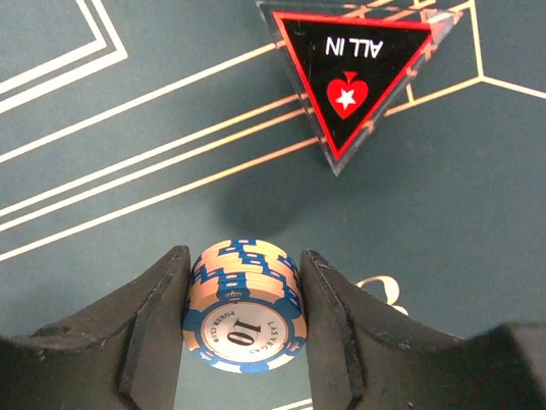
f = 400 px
| lens-to-pixel 237,400 distance | 23.1 cm. |
| measured distance pixel 490,194 to pixel 237,400 | 17.3 cm. |
| Euclidean distance pixel 114,168 to pixel 307,294 | 9.3 cm. |
| pixel 490,194 distance from lens | 18.1 cm. |
| sensor-to-pixel 336,42 distance | 14.0 cm. |
| depth reading for pixel 146,144 | 15.8 cm. |
